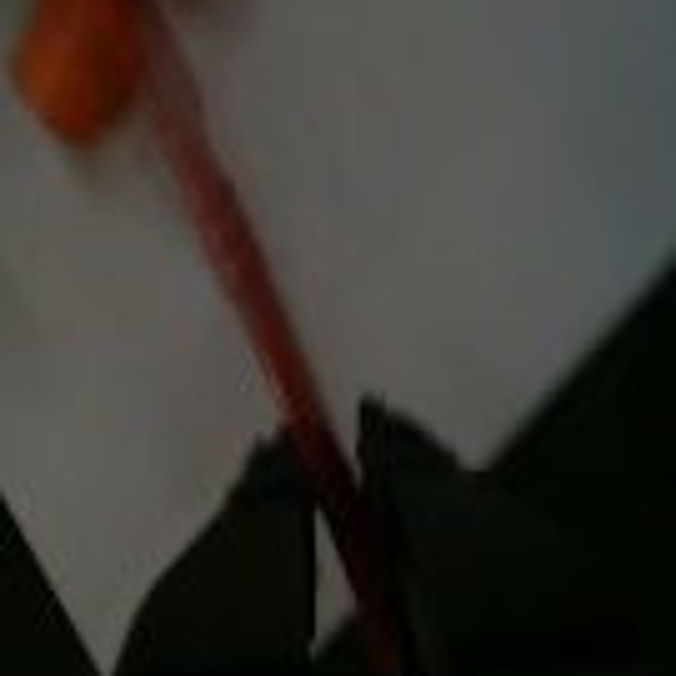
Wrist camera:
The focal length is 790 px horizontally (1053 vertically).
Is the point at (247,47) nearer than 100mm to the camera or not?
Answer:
No
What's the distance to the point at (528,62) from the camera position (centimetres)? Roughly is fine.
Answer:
23
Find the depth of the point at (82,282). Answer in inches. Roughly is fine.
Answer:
11
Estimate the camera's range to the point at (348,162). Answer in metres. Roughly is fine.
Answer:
0.24
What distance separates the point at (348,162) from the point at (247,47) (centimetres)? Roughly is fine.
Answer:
4
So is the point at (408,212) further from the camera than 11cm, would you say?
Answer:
Yes
